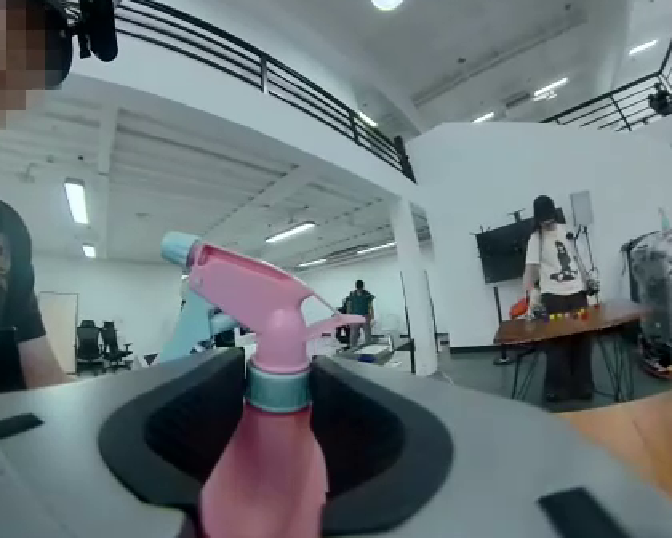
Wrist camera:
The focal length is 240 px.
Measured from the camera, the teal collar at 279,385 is 8 cm away.
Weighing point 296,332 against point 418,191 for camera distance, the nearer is point 296,332.
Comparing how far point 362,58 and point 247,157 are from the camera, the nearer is point 247,157.
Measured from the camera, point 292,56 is 241 cm away.
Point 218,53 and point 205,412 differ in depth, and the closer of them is point 205,412.
